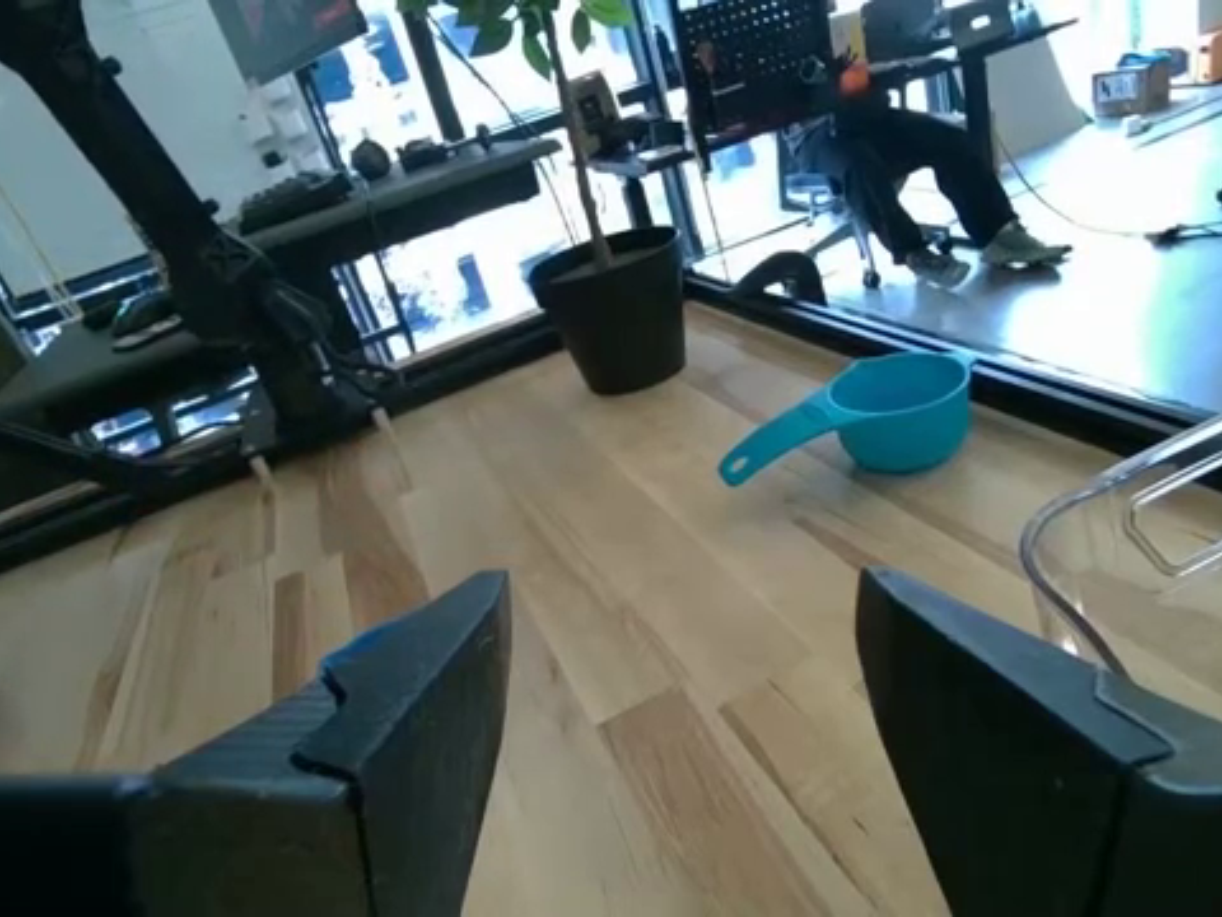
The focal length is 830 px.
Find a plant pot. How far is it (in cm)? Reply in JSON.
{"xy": [614, 306], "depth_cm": 59.3}
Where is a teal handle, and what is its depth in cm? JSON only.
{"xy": [813, 419], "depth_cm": 41.8}
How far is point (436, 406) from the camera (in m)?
0.733
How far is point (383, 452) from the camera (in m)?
0.666
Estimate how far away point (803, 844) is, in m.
0.258
